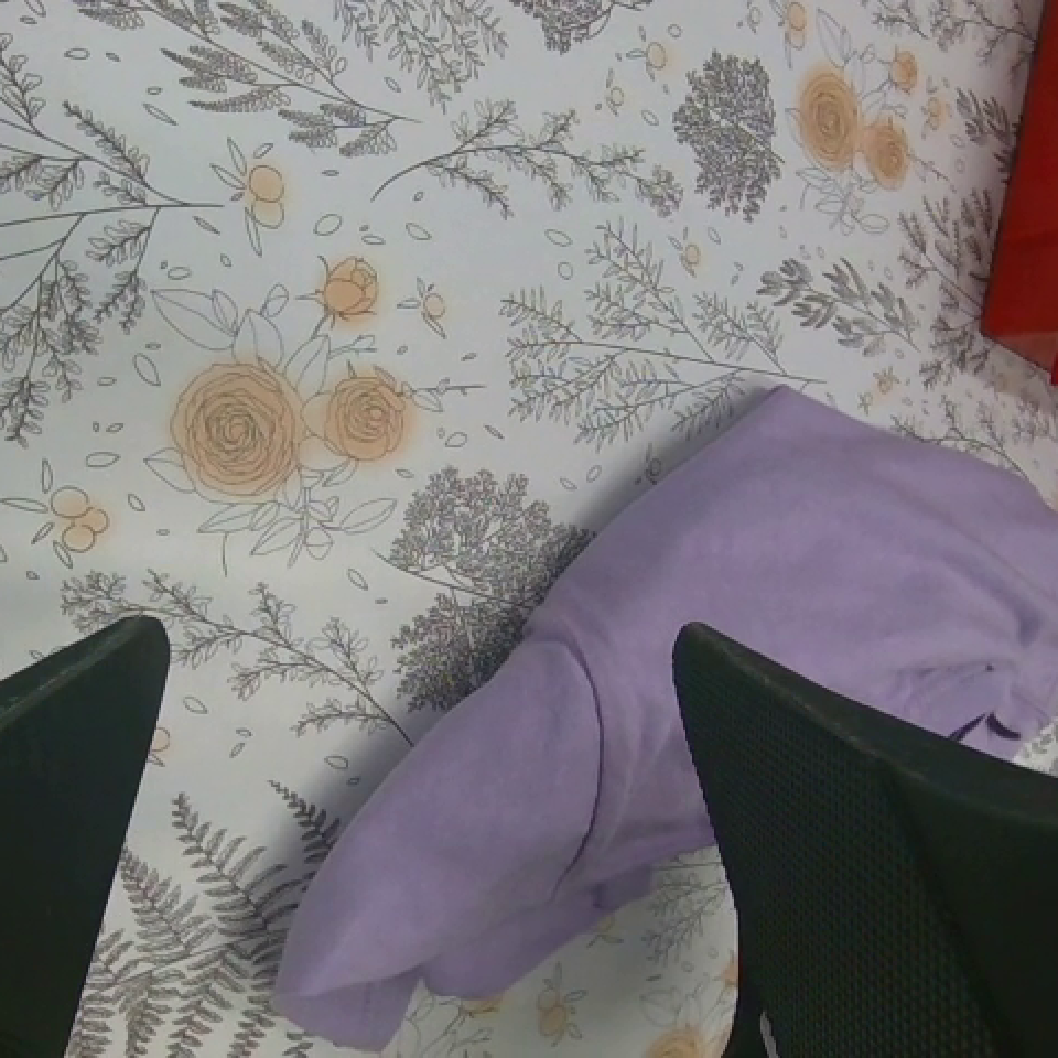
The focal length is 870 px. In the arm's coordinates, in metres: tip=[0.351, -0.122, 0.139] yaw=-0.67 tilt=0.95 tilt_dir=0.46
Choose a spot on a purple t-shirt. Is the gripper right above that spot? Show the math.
Purple t-shirt: pixel (902, 571)
Spot straight below the gripper: (209, 581)
Error right in the picture ≈ 0.260 m
Error up in the picture ≈ -0.003 m
Picture right, in the arm's axes = (cos(yaw), sin(yaw)) = (cos(-0.67), sin(-0.67)) = (0.784, -0.621)
Picture up, in the arm's axes = (-sin(yaw), cos(yaw)) = (0.621, 0.784)
Move = error right × picture right + error up × picture up = 0.260 × (0.784, -0.621) + (-0.003) × (0.621, 0.784) = (0.202, -0.164) m
Goal = tip + move = (0.351, -0.122) + (0.202, -0.164) = (0.553, -0.286) m
Length of the move = √(0.202² + (-0.164)²) = 0.260 m
Lined up (within 0.02 m)? 0.260 ≥ 0.02, so no
